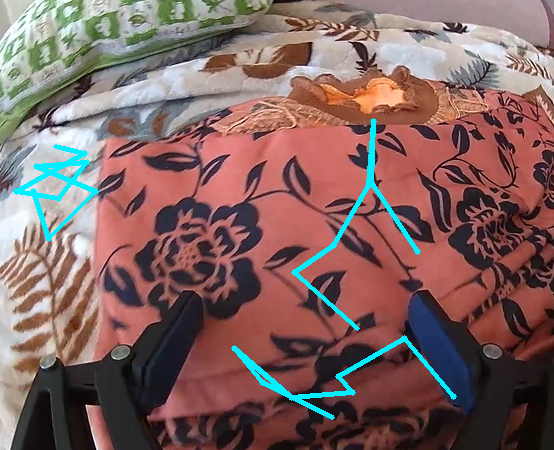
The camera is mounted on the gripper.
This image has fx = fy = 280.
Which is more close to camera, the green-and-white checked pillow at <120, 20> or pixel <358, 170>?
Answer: Pixel <358, 170>.
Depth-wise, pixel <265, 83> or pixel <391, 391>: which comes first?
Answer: Pixel <391, 391>.
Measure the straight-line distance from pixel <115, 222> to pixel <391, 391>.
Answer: Approximately 16.9 cm.
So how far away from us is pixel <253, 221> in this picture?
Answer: Approximately 15.4 cm.
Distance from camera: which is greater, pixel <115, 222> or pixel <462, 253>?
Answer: Pixel <115, 222>.
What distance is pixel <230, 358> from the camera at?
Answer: Approximately 10.7 cm.
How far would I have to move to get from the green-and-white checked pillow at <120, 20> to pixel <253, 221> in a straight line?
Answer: Approximately 31.3 cm.
